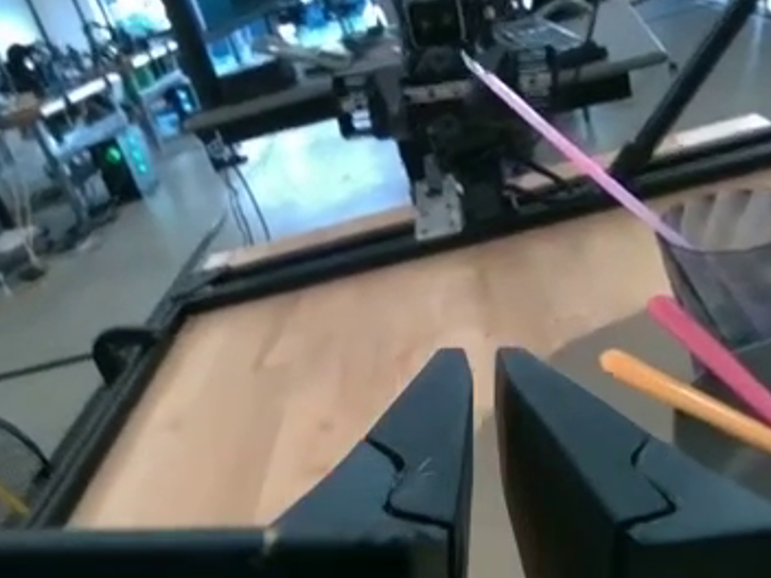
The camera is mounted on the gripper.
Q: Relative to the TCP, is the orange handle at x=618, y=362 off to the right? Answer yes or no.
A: Yes.
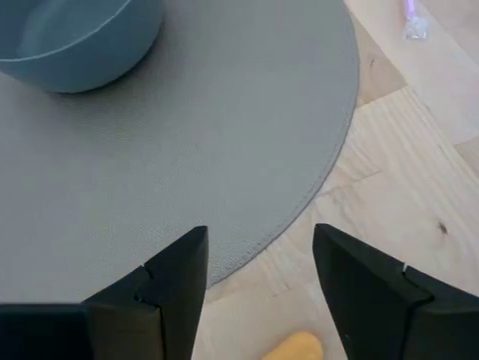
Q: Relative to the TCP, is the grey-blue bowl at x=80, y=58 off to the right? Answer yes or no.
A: No.
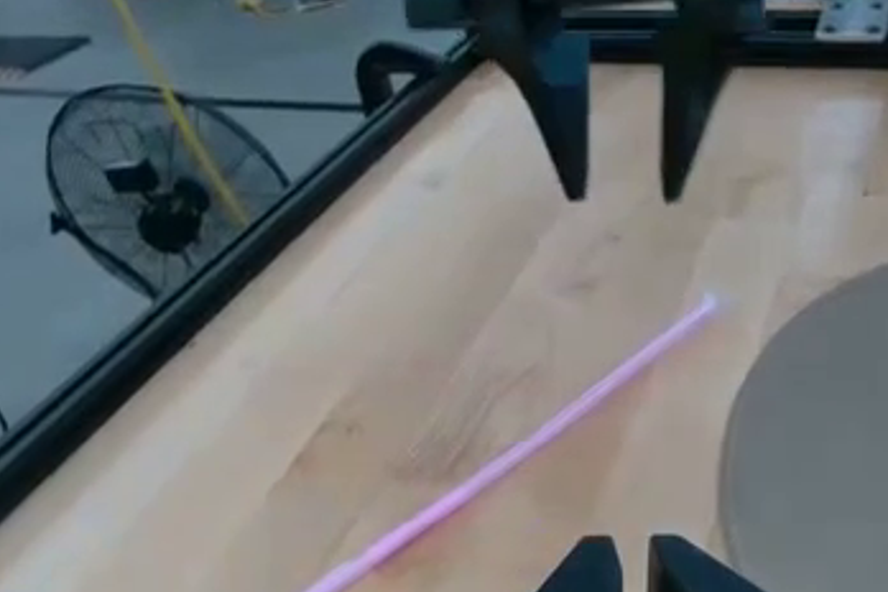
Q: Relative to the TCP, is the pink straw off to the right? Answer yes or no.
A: No.
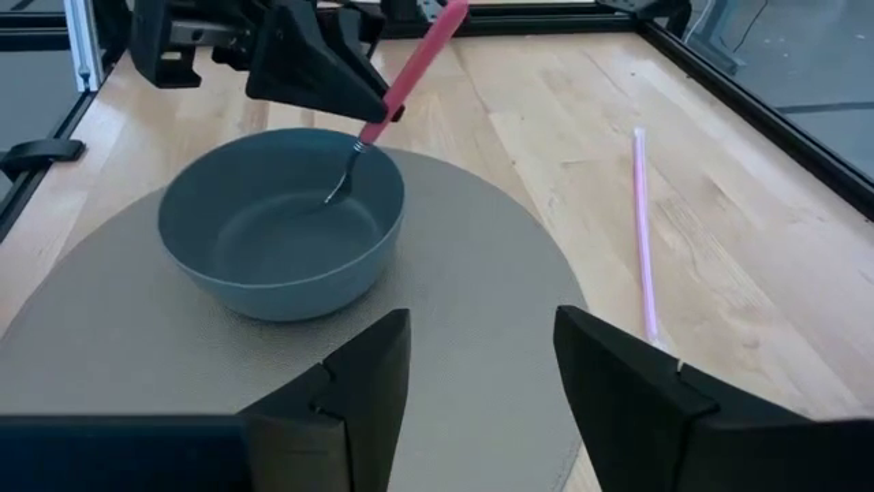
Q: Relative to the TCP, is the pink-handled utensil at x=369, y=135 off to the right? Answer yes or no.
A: No.
